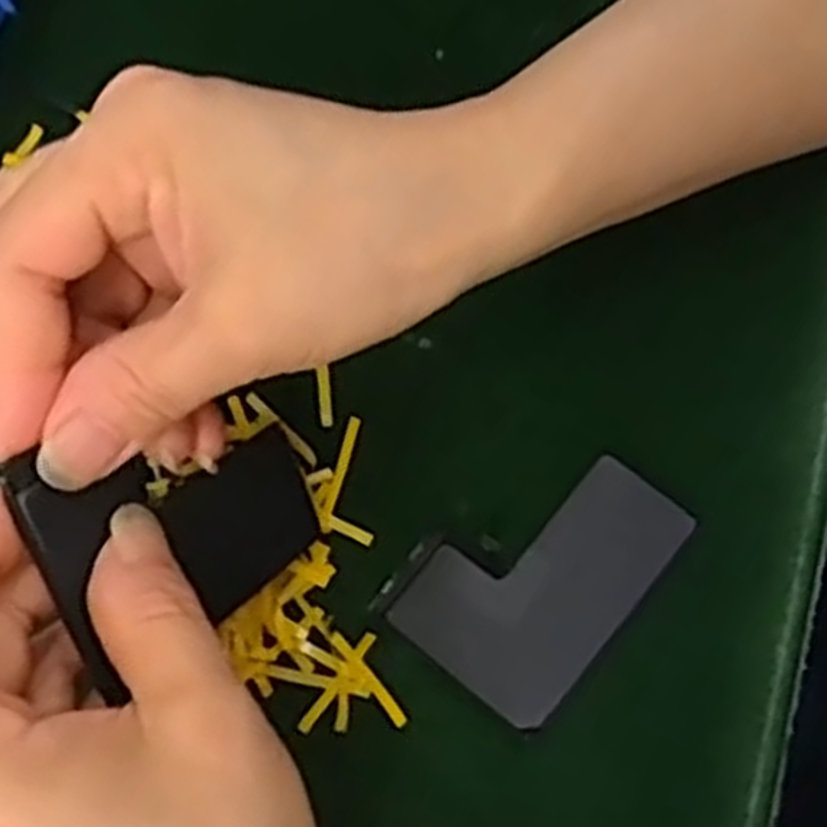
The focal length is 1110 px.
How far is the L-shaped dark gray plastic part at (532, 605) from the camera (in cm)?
30.8
